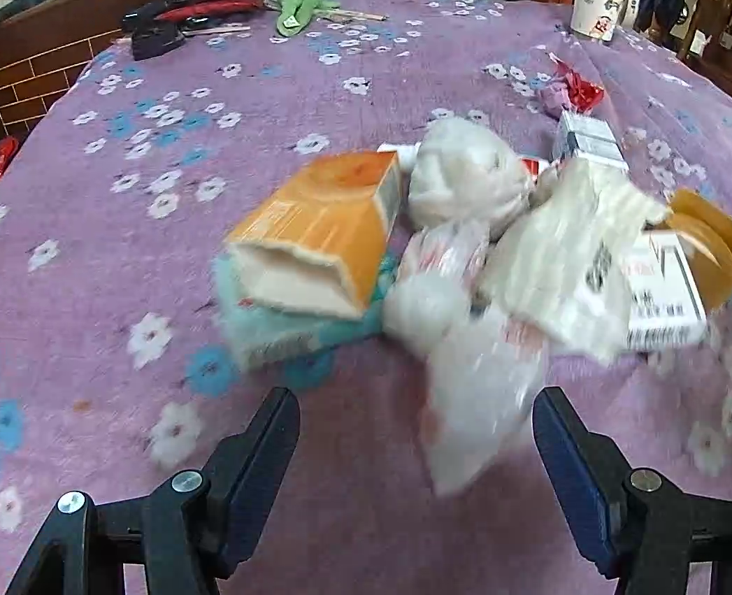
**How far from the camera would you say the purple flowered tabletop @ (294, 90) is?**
32.6 cm

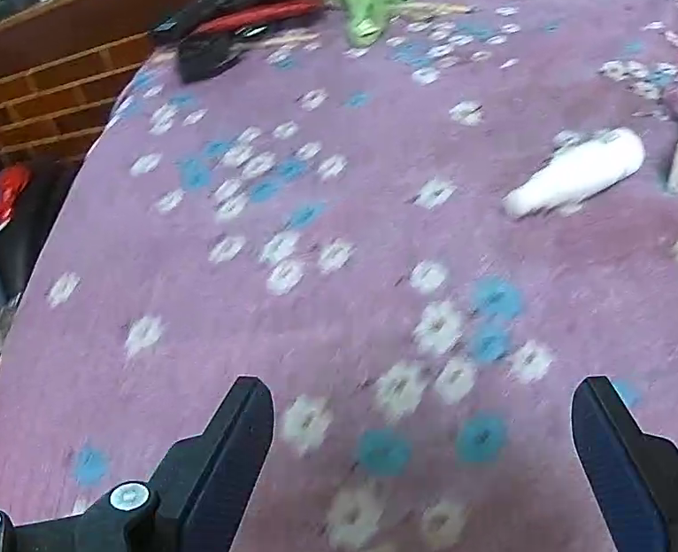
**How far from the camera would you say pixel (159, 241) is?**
34.7 cm

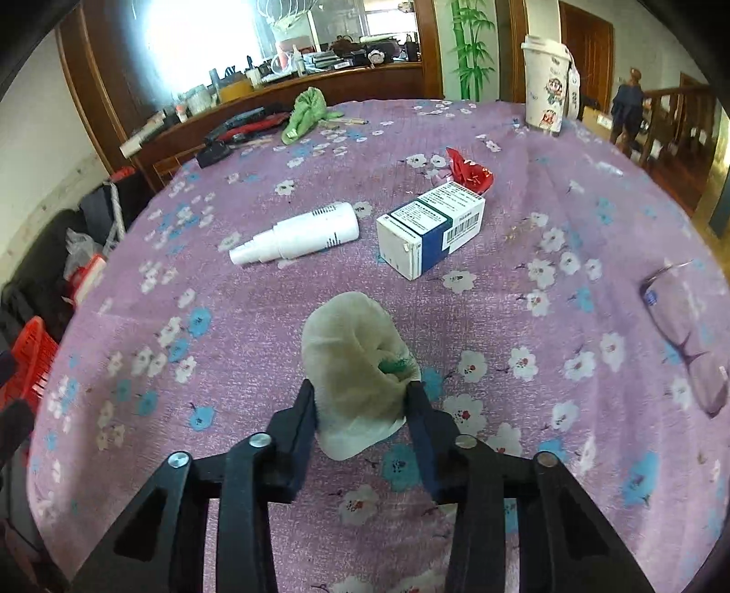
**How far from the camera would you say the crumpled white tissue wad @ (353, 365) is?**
9.6 cm

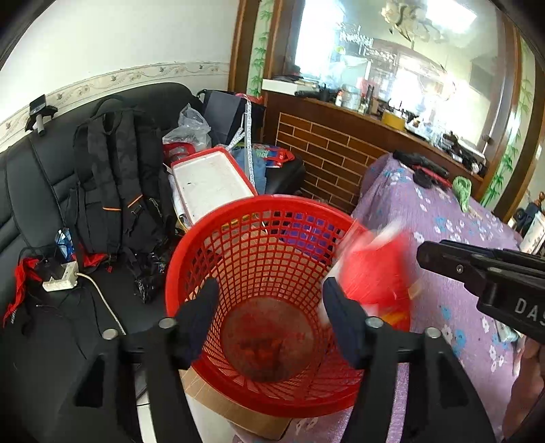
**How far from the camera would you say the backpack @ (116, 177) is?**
47.2 cm

